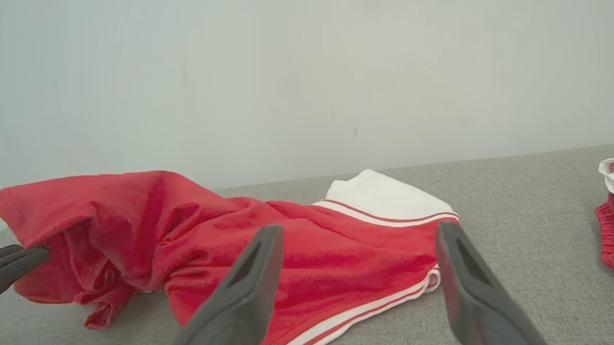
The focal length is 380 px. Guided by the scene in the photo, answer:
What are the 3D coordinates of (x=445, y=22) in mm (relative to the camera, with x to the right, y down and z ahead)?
(201, -217, 553)

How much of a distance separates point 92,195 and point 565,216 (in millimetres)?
375

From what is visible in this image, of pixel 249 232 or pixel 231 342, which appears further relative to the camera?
pixel 249 232

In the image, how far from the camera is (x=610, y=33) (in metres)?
0.49

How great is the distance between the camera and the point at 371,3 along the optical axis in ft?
1.88

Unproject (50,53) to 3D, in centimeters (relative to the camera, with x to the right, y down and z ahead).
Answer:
(-43.4, -20.0, 74.8)

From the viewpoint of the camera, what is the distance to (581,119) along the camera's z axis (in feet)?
1.79

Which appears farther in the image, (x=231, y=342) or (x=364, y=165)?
(x=364, y=165)

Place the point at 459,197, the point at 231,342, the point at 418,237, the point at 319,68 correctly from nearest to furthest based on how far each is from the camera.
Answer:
the point at 231,342
the point at 418,237
the point at 459,197
the point at 319,68

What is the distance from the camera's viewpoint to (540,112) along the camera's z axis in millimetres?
559

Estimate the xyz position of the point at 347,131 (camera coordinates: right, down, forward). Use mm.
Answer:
(71, -69, 659)

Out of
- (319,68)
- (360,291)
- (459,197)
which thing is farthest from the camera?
(319,68)

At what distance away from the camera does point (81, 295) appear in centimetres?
29.1

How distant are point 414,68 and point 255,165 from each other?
33.0 centimetres

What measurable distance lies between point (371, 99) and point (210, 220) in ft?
1.27

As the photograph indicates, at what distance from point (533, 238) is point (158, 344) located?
308mm

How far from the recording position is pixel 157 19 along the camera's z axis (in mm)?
671

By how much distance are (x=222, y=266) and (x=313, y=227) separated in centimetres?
7.4

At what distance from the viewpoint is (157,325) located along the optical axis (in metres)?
0.31

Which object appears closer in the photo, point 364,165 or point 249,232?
point 249,232

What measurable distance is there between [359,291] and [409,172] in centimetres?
24.4

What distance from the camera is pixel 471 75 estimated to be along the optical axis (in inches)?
22.39

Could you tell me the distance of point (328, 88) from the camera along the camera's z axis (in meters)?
0.64
